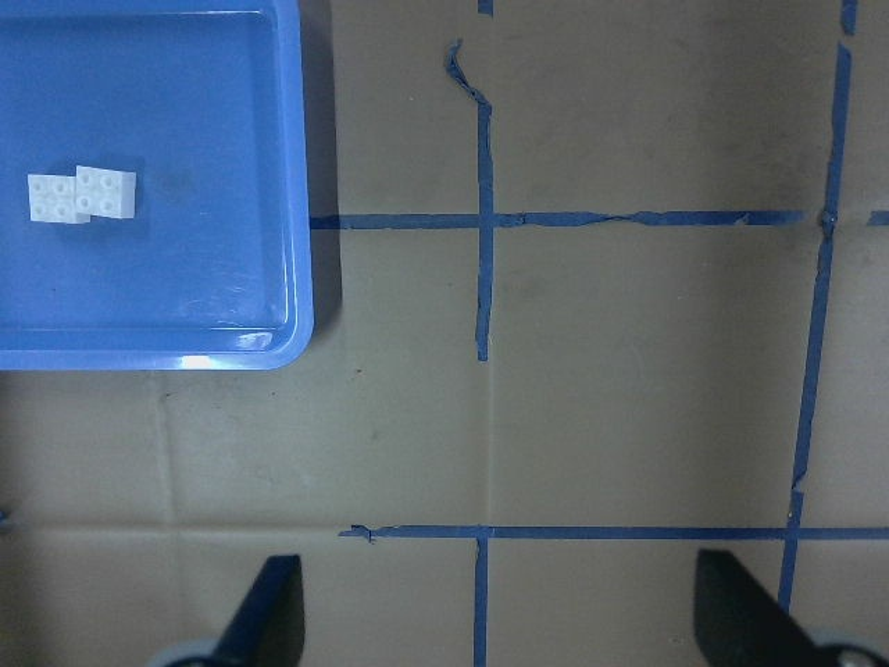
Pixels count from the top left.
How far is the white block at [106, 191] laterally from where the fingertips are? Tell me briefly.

Roughly 24.5 cm left for the white block at [106, 191].

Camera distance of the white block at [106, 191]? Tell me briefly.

I'd estimate 44.0 cm.

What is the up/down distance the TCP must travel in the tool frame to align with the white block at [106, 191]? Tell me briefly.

Moving 12.3 cm up aligns it.

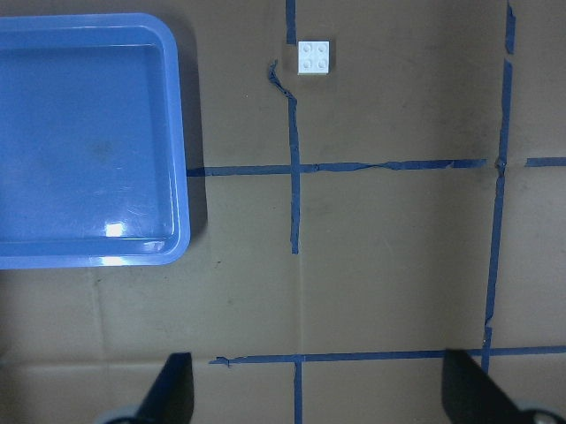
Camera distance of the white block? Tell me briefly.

I'd estimate 42.8 cm.

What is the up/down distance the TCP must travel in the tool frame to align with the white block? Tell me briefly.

Moving 19.3 cm up aligns it.

